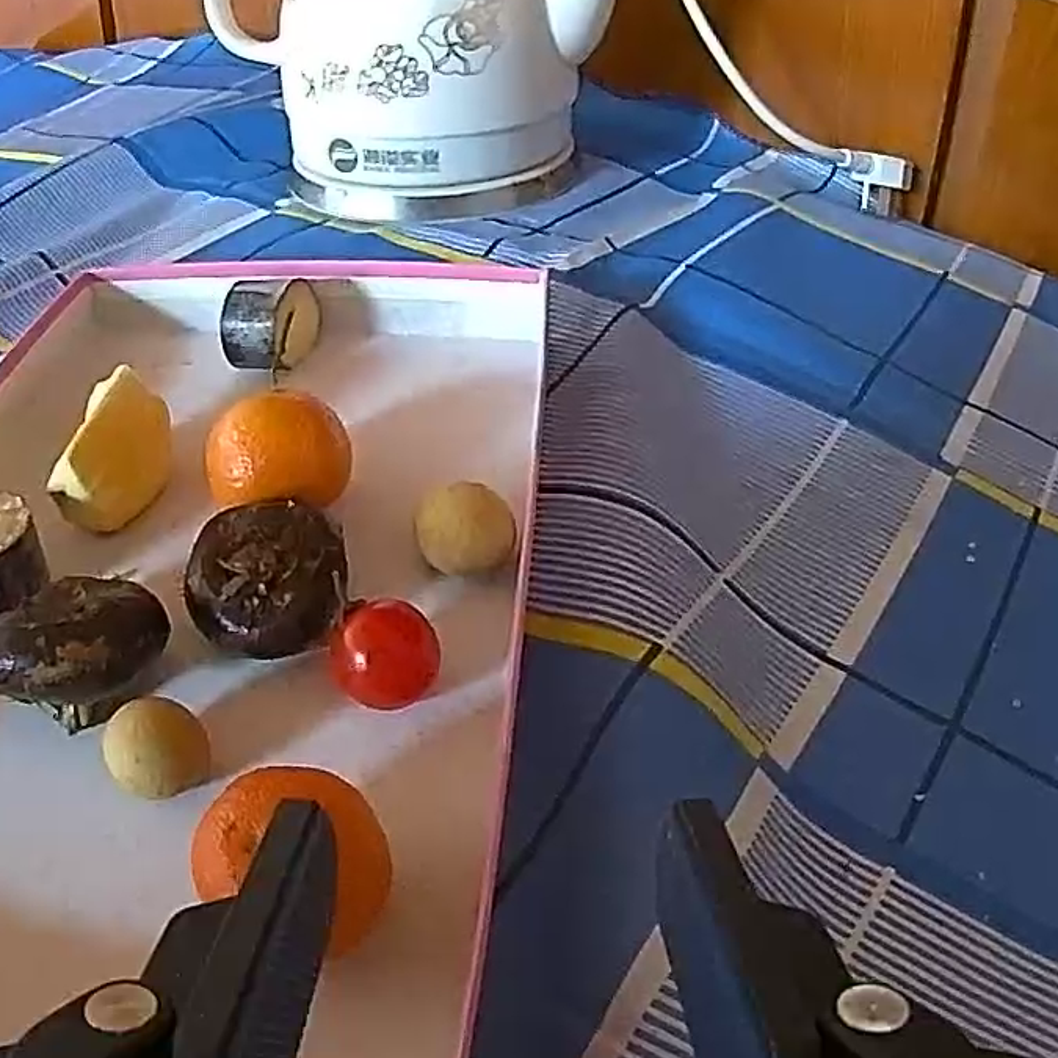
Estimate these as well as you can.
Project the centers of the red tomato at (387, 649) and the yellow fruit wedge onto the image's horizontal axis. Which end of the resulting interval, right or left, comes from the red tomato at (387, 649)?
Right
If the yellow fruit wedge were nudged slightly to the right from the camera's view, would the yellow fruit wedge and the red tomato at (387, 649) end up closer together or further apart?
Closer together
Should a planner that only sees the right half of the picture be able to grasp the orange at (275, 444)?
No
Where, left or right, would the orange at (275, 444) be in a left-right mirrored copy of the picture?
Right
